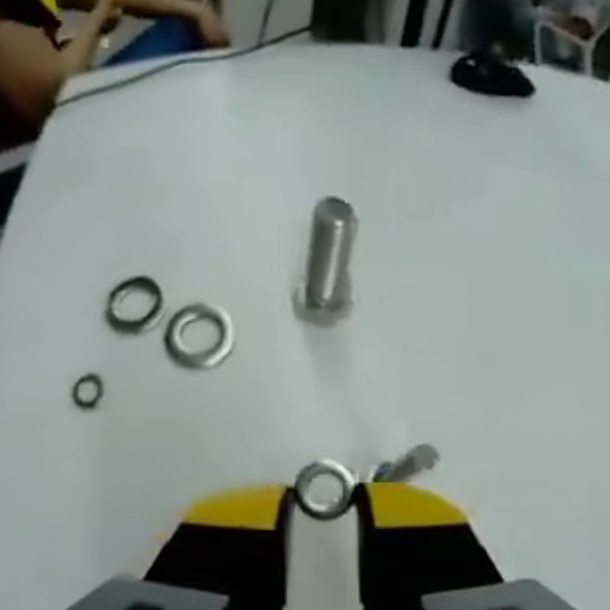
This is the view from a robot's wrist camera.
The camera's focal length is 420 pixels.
the small washer near (200,311) width, estimated: 3.4 centimeters
